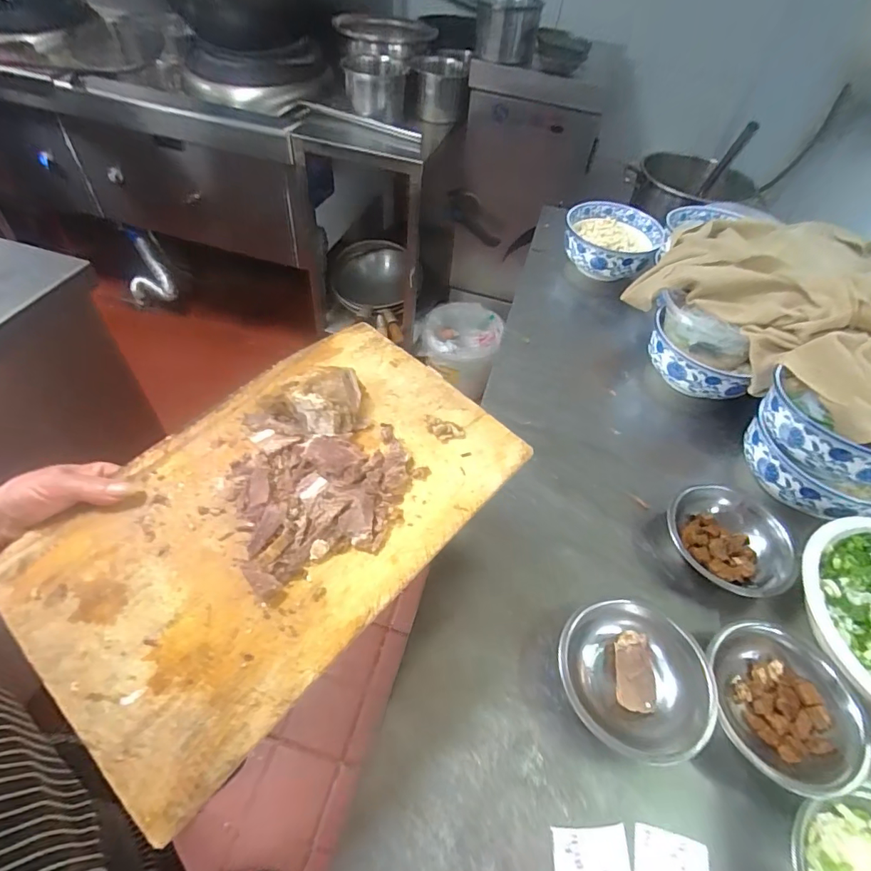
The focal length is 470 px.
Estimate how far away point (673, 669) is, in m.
0.401
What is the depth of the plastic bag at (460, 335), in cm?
157.1
